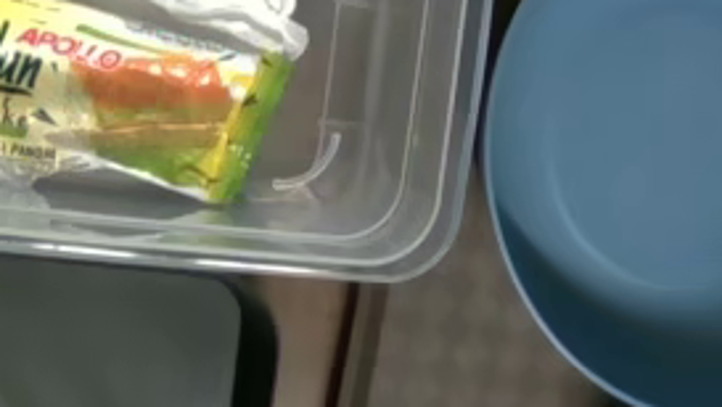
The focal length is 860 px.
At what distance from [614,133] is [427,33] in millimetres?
134

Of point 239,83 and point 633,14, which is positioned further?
point 633,14

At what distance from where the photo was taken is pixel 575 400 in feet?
1.171

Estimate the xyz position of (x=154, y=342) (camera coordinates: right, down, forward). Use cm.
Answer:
(-7.7, 5.2, 32.1)

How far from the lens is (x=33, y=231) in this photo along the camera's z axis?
0.705ft

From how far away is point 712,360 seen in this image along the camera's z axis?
0.343 m

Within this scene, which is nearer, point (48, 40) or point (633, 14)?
point (48, 40)

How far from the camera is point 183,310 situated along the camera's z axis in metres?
0.322

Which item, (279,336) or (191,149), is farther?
(279,336)

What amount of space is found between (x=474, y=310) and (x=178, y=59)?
15.2 cm

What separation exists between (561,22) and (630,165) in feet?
0.222

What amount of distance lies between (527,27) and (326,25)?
0.243 ft

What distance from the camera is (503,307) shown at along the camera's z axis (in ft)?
1.139

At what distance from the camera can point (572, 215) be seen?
1.149ft

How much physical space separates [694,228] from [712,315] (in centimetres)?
3.6

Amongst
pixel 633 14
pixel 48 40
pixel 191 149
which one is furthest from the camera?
pixel 633 14

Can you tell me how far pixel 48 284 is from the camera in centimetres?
31.1

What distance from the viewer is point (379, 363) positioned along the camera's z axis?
33.8cm

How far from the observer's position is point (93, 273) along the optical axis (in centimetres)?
31.4

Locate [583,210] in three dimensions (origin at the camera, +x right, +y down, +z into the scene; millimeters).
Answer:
(89, 2, 351)

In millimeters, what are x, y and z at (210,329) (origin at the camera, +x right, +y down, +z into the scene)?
(-57, 47, 325)

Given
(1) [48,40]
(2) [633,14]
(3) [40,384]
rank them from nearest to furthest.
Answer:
1. (1) [48,40]
2. (3) [40,384]
3. (2) [633,14]

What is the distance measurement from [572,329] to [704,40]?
133 mm
